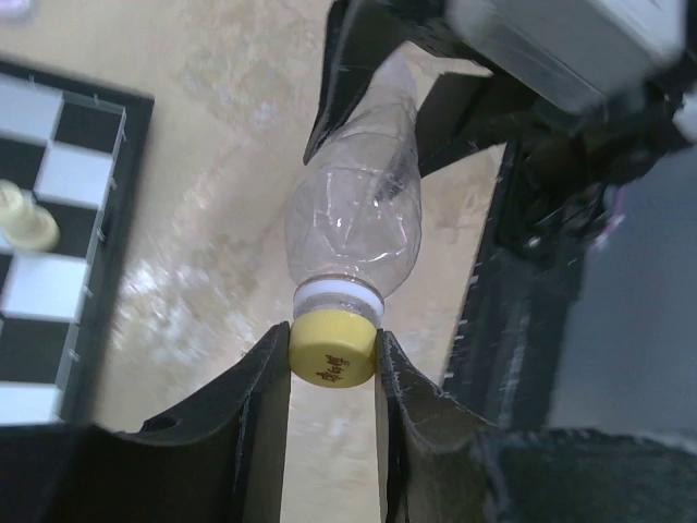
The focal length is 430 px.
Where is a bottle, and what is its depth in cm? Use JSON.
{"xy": [354, 209], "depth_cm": 15.3}
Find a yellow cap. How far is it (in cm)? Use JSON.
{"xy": [332, 342], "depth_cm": 12.7}
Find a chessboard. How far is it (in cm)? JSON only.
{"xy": [71, 133], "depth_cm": 26.6}
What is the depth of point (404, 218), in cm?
16.1
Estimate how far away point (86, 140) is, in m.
0.269
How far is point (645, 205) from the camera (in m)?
0.508
